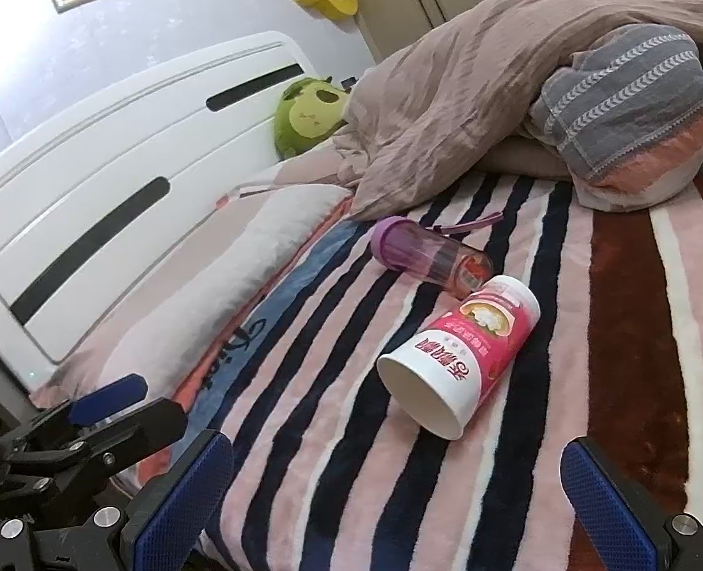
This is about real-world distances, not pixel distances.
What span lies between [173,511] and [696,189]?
0.572 meters

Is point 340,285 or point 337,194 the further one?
point 337,194

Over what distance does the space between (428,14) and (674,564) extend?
7.486 ft

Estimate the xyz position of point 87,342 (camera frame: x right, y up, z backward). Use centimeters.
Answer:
(-50.0, -9.2, -61.4)

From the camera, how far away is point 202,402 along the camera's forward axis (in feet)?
1.559

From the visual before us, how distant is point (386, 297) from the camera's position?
0.476 metres

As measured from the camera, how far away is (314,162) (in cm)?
93.8

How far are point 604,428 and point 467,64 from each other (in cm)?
58.1

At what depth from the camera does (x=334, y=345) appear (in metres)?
0.445

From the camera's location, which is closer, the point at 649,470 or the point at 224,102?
the point at 649,470

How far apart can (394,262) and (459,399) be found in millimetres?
281

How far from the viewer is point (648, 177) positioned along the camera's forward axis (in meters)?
0.343

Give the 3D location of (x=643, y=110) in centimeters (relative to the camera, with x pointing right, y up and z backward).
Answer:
(31.5, 20.8, -31.7)

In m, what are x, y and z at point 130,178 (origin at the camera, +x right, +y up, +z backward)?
(-0.575, 0.286, -0.876)

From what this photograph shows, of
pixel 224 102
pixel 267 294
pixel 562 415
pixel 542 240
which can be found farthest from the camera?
pixel 224 102

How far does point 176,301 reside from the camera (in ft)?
1.804

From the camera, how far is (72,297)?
734 millimetres

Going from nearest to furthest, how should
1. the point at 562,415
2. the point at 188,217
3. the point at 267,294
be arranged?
the point at 562,415 < the point at 267,294 < the point at 188,217

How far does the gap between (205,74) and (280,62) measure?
14.46 inches

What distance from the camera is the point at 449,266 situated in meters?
0.396

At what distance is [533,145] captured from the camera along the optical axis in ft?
1.853

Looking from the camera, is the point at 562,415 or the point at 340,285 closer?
the point at 562,415

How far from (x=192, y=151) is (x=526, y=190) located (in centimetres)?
89.6
